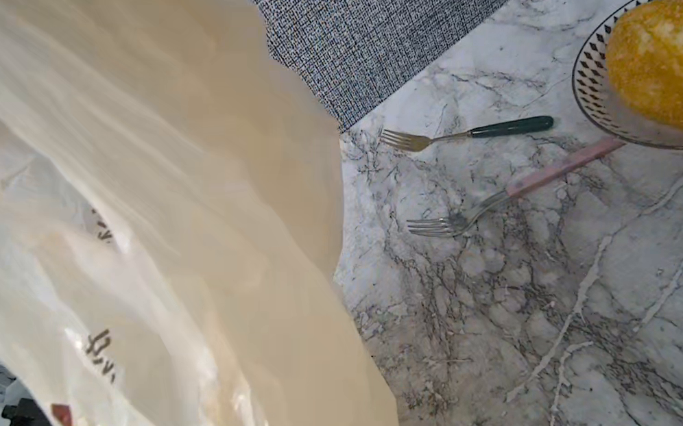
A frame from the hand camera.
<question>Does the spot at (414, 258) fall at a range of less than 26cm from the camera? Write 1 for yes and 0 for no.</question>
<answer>0</answer>
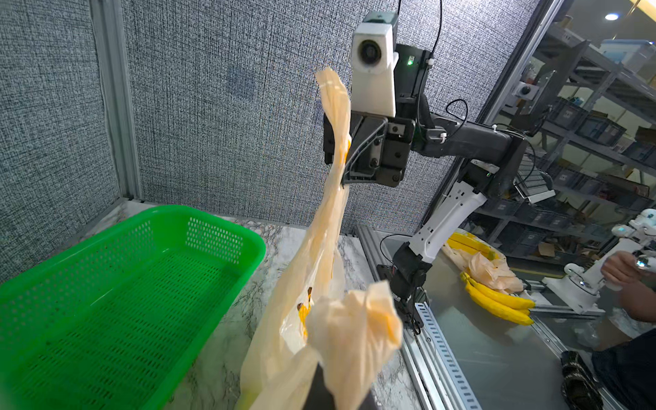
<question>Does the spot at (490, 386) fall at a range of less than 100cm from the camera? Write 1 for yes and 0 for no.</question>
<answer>1</answer>
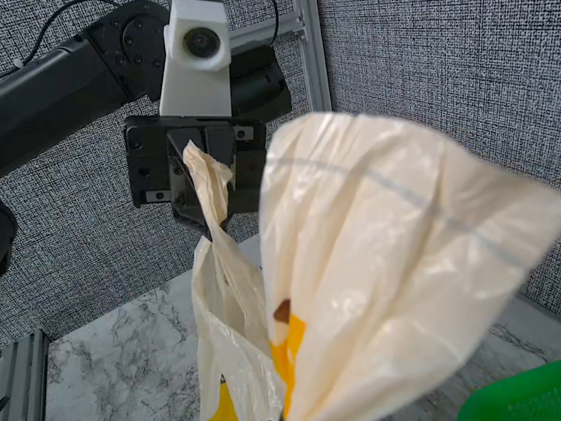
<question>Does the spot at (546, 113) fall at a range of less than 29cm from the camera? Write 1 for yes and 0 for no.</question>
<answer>0</answer>
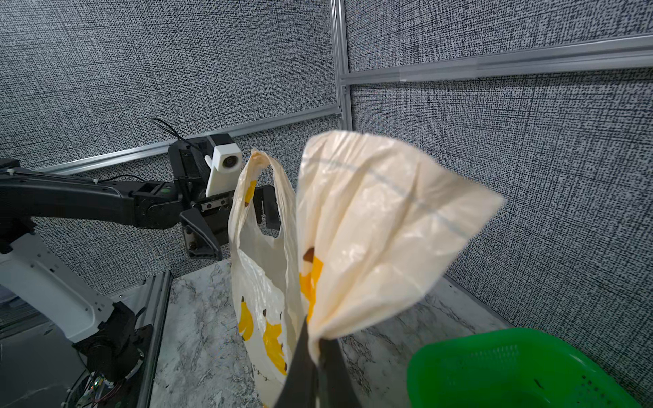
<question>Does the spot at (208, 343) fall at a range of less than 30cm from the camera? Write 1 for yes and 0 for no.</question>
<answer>0</answer>
